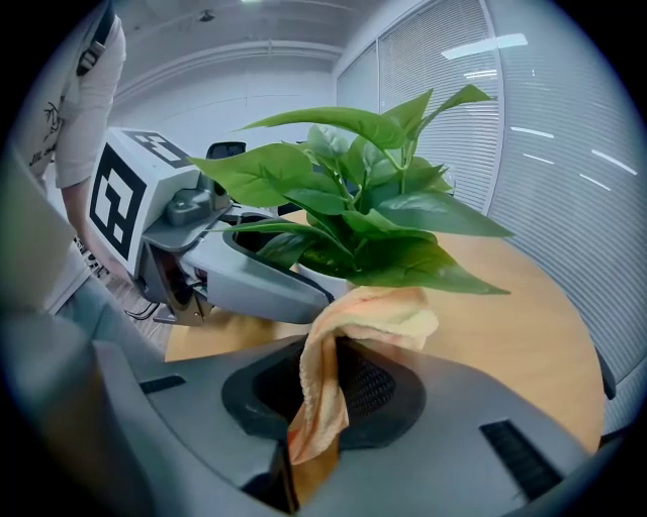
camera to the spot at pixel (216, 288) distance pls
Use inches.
About 3.0 inches
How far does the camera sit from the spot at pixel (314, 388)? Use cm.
About 8.4 centimetres
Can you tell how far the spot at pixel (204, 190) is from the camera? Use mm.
About 98 millimetres
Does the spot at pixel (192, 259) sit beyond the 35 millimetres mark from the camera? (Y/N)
Y
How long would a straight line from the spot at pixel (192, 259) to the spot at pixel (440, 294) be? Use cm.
About 29.4 centimetres
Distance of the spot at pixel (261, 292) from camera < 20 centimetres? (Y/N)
Y
